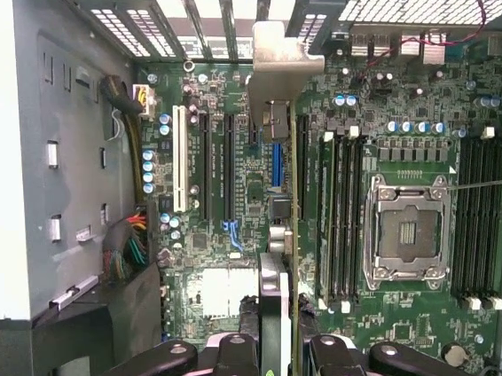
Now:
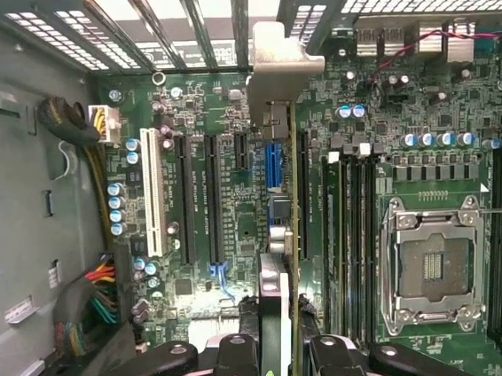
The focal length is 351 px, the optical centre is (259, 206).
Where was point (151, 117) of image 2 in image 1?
[181, 97]
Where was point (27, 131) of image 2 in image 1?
[93, 99]
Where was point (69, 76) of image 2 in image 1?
[119, 60]
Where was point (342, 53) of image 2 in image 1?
[340, 53]
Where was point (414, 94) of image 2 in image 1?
[397, 89]
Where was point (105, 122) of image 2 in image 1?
[146, 99]
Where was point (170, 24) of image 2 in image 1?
[209, 22]
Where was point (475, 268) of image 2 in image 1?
[442, 236]
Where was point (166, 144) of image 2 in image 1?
[192, 120]
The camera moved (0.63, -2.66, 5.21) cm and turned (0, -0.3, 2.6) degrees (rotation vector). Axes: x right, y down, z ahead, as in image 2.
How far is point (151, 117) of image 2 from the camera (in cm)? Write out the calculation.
Match in image 1: (181, 97)
Lens distortion: small
With the camera's turn undone = (181, 97) rotated by (0, 0.3, -2.6) degrees = (178, 101)
Parallax in x = 178 - 151 = 27 px
Pixels from centre = 178 - 259 = -81 px
Depth = (focal length × move right - pixels from centre × move ahead) / parallax = (351 × 0.63 - (-81) × 5.21) / 27 = (221.13 - (-422.01)) / 27 = 643.14 / 27 = 23.8 cm
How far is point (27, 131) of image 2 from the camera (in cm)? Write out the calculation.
Match in image 1: (93, 99)
Lens distortion: small
With the camera's turn undone = (93, 99) rotated by (0, 0.3, -2.6) degrees = (91, 107)
Parallax in x = 91 - 27 = 64 px
Pixels from centre = 91 - 259 = -168 px
Depth = (focal length × move right - pixels from centre × move ahead) / parallax = (351 × 0.63 - (-168) × 5.21) / 64 = (221.13 - (-875.28)) / 64 = 1096.41 / 64 = 17.1 cm
